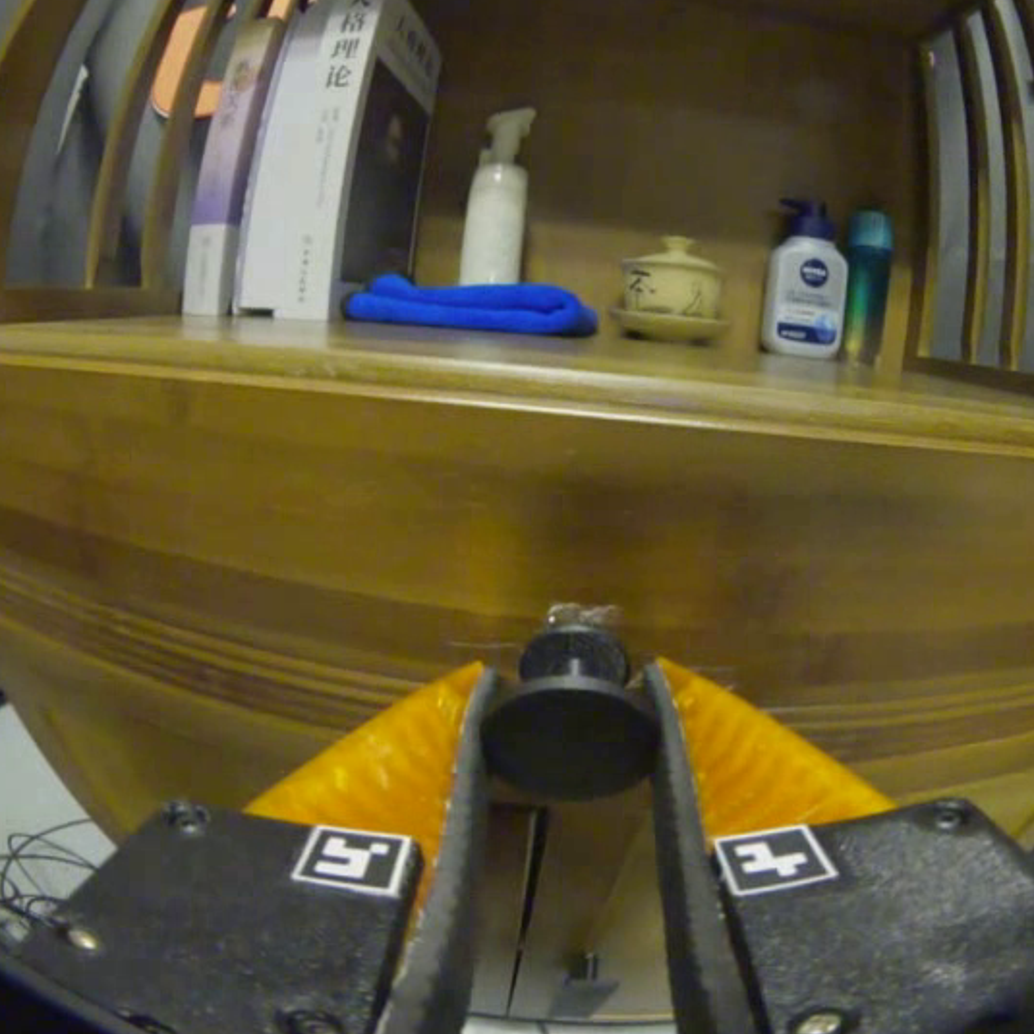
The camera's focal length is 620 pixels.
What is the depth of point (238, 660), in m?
0.155
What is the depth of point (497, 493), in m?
0.145
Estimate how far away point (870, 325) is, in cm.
45.8
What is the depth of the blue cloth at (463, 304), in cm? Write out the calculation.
Physical size ≈ 14.3 cm
Opposite edges: (351, 297), (594, 313)
Size in pixels = √((594 - 351)² + (313 - 297)²) = 244 px
Depth = focal length · physical size / size in pixels = 620 · 14.3 / 244 = 36.3 cm
